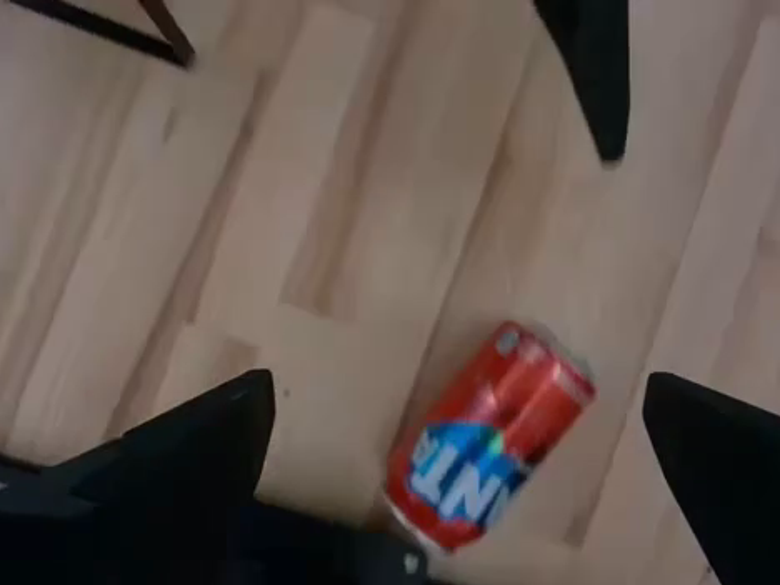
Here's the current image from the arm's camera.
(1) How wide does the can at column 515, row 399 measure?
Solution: For the can at column 515, row 399, the width is 60 mm.
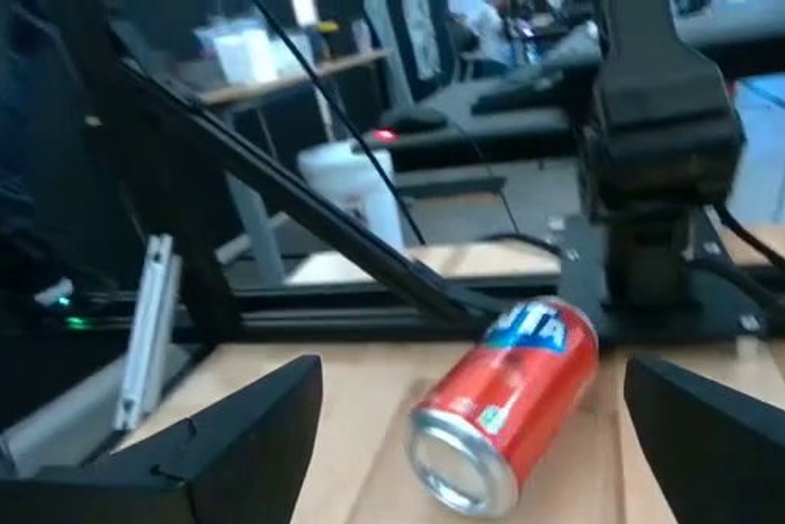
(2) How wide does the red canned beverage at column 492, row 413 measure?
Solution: For the red canned beverage at column 492, row 413, the width is 58 mm.
